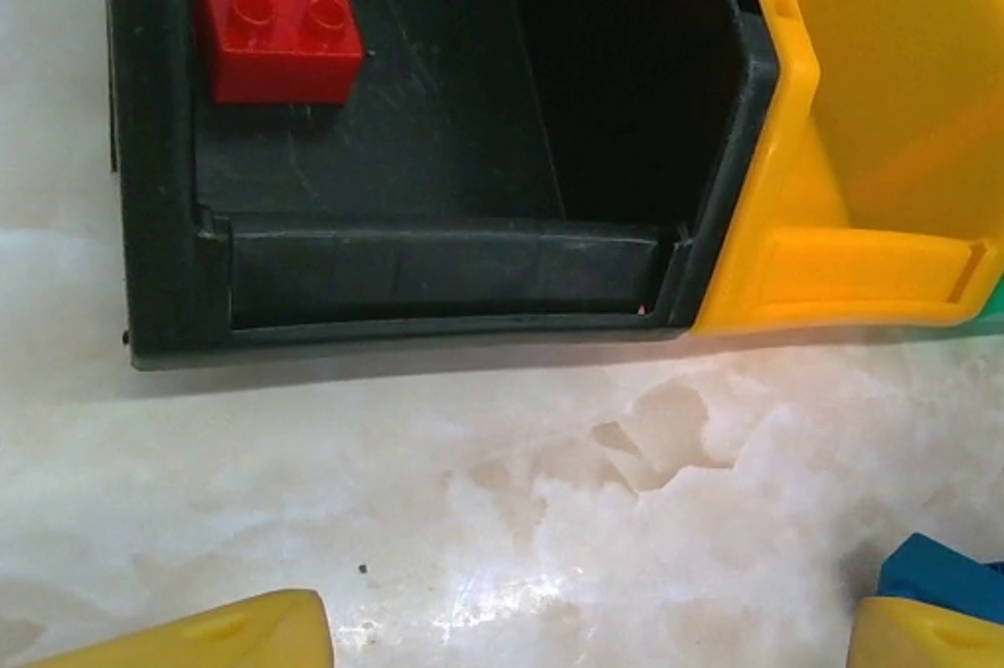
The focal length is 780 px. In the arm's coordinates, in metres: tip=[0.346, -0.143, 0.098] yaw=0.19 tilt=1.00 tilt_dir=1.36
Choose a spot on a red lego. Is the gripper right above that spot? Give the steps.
Red lego: pixel (277, 36)
Going straight down, the gripper lands at: (380, 663)
Error right in the picture: about -0.046 m
Error up in the picture: about 0.128 m
Picture right, in the arm's axes = (cos(yaw), sin(yaw)) = (cos(0.19), sin(0.19)) = (0.982, 0.189)
Picture up, in the arm's axes = (-sin(yaw), cos(yaw)) = (-0.189, 0.982)
Move = error right * picture right + error up * picture up = -0.046 * (0.982, 0.189) + 0.128 * (-0.189, 0.982) = (-0.069, 0.117) m
Goal = tip + move = (0.346, -0.143) + (-0.069, 0.117) = (0.277, -0.026) m
Length of the move = sqrt((-0.069)^2 + 0.117^2) = 0.136 m
Lined up (within 0.02 m)? 0.136 >= 0.02, so no
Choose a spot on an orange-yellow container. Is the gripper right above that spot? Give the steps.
Orange-yellow container: pixel (920, 131)
Going straight down, the gripper lands at: (380, 663)
Error right in the picture: about 0.148 m
Error up in the picture: about 0.167 m
Picture right, in the arm's axes = (cos(yaw), sin(yaw)) = (cos(0.19), sin(0.19)) = (0.982, 0.189)
Picture up, in the arm's axes = (-sin(yaw), cos(yaw)) = (-0.189, 0.982)
Move = error right * picture right + error up * picture up = 0.148 * (0.982, 0.189) + 0.167 * (-0.189, 0.982) = (0.114, 0.192) m
Goal = tip + move = (0.346, -0.143) + (0.114, 0.192) = (0.460, 0.049) m
Length of the move = sqrt(0.114^2 + 0.192^2) = 0.223 m
Lined up (within 0.02 m)? 0.223 >= 0.02, so no
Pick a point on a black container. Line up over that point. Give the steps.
Black container: pixel (528, 167)
Going straight down, the gripper lands at: (380, 663)
Error right in the picture: about 0.025 m
Error up in the picture: about 0.131 m
Picture right, in the arm's axes = (cos(yaw), sin(yaw)) = (cos(0.19), sin(0.19)) = (0.982, 0.189)
Picture up, in the arm's axes = (-sin(yaw), cos(yaw)) = (-0.189, 0.982)
Move = error right * picture right + error up * picture up = 0.025 * (0.982, 0.189) + 0.131 * (-0.189, 0.982) = (0.000, 0.133) m
Goal = tip + move = (0.346, -0.143) + (0.000, 0.133) = (0.346, -0.010) m
Length of the move = sqrt(0.000^2 + 0.133^2) = 0.133 m
Already lined up (within 0.02 m)? 0.133 >= 0.02, so no
